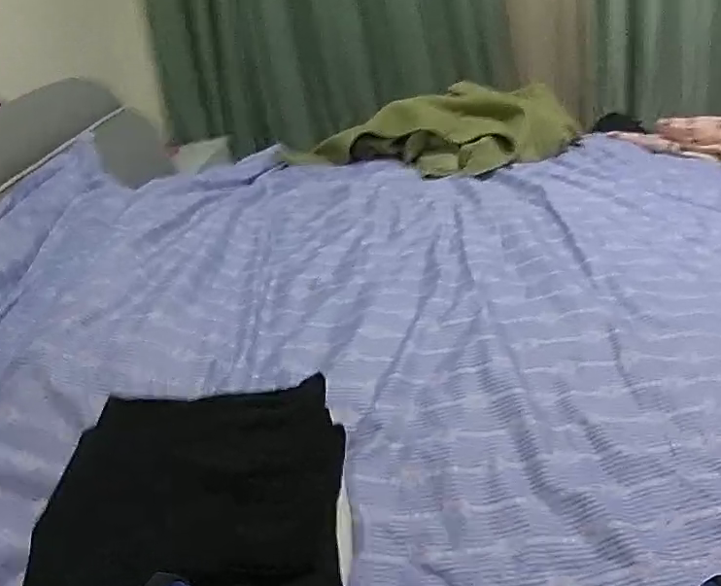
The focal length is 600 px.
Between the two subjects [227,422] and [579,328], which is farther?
[579,328]

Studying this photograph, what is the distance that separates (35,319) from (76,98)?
96.4 centimetres

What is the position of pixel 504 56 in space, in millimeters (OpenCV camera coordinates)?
(556, -999, 2302)

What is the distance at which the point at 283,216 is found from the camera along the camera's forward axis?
133.2 cm

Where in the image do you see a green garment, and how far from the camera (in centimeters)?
(453,139), 147.6 centimeters

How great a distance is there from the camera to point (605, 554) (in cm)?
49.9

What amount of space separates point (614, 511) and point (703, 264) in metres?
0.59

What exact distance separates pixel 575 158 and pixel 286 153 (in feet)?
2.83

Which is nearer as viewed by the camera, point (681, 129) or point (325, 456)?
point (325, 456)

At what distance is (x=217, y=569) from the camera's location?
43.4 cm

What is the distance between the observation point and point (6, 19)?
59.46 inches

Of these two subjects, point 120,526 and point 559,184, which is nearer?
point 120,526

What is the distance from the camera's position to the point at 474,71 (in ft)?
7.84

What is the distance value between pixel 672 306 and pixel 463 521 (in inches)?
19.65

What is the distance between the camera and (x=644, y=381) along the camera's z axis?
0.69 meters

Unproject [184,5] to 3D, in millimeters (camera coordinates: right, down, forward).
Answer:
(-776, -1254, 2290)

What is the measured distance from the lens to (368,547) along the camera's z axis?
21.92 inches

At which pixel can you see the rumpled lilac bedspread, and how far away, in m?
[599,382], 0.702 m

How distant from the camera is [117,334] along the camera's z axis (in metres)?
0.82
